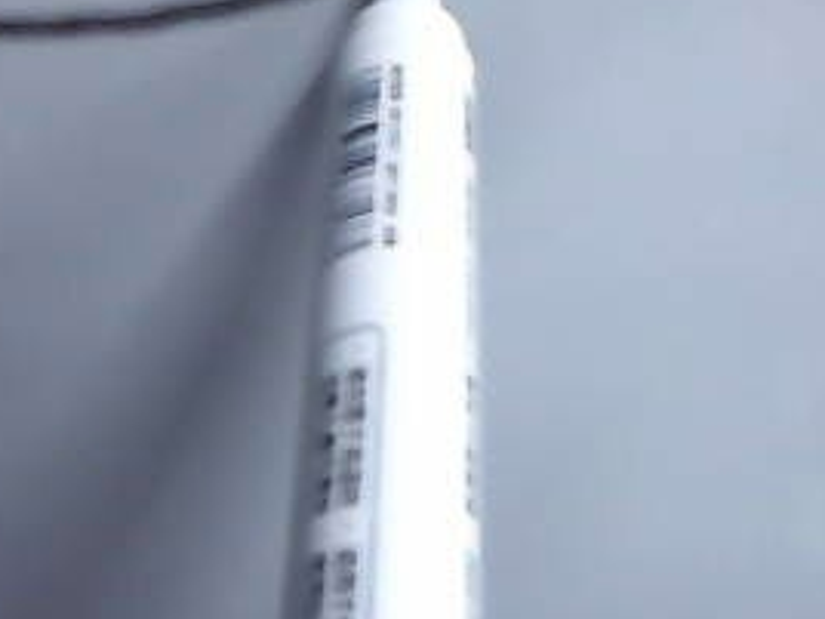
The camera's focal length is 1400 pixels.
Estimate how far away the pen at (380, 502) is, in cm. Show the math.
Actual size ≈ 1.4 cm
Edges: (300, 493), (478, 513)
Size in pixels = sqrt((478 - 300)^2 + (513 - 493)^2) = 179 px
Depth = focal length * actual size / size in pixels = 1400 * 1.4 / 179 = 10.9 cm
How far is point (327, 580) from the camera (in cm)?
10.2
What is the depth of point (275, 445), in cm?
19.6
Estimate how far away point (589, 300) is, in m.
0.178
